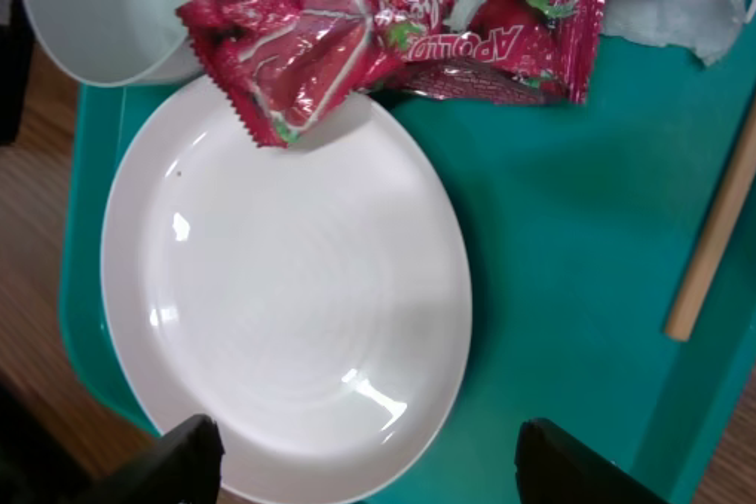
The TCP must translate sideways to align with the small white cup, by 11.8 cm left.
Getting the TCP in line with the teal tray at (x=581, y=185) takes 7.3 cm right and 2.8 cm up.
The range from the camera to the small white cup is 22.1 cm.
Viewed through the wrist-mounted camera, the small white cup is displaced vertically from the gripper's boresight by 7.3 cm up.
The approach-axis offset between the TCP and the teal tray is 9.0 cm.
